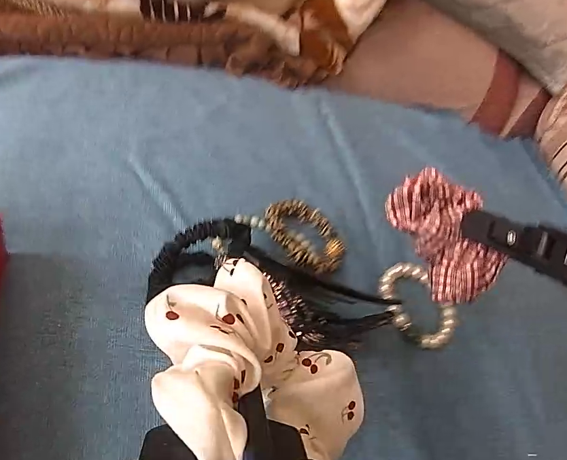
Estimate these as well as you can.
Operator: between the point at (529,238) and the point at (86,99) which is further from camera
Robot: the point at (86,99)
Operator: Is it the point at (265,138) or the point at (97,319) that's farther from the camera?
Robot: the point at (265,138)
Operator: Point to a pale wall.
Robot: not in frame
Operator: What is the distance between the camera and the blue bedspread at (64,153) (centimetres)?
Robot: 26.7 cm
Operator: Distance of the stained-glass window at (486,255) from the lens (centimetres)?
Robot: not in this picture
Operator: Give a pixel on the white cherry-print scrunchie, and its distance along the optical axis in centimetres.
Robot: (226,342), 10.4 cm
